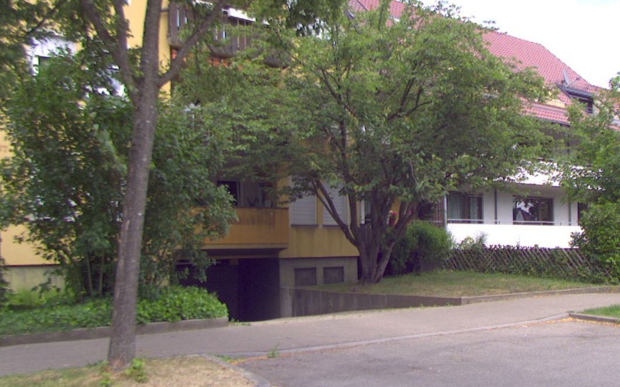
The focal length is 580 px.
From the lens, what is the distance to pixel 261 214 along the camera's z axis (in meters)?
17.1

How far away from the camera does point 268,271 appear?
18644mm

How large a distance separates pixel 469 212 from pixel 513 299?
1415 cm

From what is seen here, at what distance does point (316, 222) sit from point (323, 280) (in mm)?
1812

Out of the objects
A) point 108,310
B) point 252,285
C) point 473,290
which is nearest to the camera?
point 108,310

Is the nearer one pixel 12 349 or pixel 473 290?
pixel 12 349

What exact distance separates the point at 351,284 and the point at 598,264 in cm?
716

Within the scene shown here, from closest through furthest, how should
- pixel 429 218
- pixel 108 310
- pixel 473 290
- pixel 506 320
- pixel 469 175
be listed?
pixel 108 310, pixel 506 320, pixel 469 175, pixel 473 290, pixel 429 218

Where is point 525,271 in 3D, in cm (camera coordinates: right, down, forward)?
(700, 241, 1805)

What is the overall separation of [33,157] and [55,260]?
5.69ft

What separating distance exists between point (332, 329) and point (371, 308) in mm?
3907

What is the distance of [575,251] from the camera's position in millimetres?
16551

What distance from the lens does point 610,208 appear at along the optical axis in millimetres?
15556

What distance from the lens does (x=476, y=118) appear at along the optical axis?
467 inches

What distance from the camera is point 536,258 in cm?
1774

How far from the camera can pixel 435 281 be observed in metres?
15.3

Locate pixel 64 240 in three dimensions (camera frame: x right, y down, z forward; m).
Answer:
(-3.94, 0.77, 10.07)

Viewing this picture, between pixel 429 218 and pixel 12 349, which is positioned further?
pixel 429 218

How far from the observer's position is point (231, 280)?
69.4 feet

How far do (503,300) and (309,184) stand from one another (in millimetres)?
5714

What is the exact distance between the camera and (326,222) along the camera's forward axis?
18.8m

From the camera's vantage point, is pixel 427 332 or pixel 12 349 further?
pixel 427 332

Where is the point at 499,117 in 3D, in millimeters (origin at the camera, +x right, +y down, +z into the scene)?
(4133, -1606, 12395)
